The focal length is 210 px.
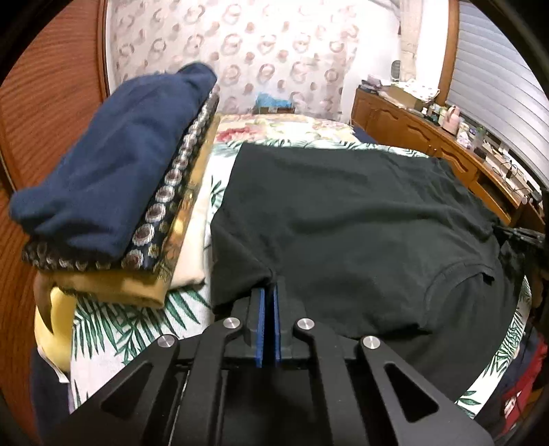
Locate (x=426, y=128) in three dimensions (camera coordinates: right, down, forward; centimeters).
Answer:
(110.6, -72.1, 106.4)

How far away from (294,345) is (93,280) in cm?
13.3

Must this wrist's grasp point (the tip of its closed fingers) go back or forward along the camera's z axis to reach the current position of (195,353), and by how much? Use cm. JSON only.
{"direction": "back", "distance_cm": 7.1}

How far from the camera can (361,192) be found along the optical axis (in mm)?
229

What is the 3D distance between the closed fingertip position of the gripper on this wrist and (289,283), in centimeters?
2.5

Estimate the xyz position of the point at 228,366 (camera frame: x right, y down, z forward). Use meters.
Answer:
(-0.015, 0.050, 0.065)

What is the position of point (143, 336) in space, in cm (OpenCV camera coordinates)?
(-8.9, 7.5, 11.7)

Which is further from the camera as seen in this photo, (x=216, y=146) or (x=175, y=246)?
(x=216, y=146)

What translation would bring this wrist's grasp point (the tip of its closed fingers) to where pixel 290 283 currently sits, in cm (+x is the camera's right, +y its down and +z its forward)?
(1.5, 0.3, 1.9)

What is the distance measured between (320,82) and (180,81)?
1.941m

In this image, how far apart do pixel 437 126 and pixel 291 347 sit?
1.857m

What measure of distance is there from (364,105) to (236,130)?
57.39 inches

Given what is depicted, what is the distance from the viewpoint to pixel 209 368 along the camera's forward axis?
0.053 meters

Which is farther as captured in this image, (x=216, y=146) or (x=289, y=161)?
(x=216, y=146)

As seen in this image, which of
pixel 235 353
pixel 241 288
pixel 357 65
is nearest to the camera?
pixel 235 353

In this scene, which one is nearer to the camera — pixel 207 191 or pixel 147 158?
pixel 147 158

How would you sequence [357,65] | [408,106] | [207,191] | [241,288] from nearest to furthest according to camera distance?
[241,288] → [207,191] → [408,106] → [357,65]

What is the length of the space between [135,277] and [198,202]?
0.101 meters

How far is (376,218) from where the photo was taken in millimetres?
203

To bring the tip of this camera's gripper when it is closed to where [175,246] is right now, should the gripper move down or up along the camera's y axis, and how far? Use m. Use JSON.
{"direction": "up", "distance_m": 0.023}

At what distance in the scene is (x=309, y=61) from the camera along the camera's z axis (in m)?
1.435

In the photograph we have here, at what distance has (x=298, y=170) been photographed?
0.239 meters

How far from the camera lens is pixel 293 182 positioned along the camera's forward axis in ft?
0.734

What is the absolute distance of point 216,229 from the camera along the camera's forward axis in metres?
0.168

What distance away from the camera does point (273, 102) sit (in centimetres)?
162.4

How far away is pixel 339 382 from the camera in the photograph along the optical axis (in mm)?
48

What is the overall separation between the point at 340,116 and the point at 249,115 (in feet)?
3.851
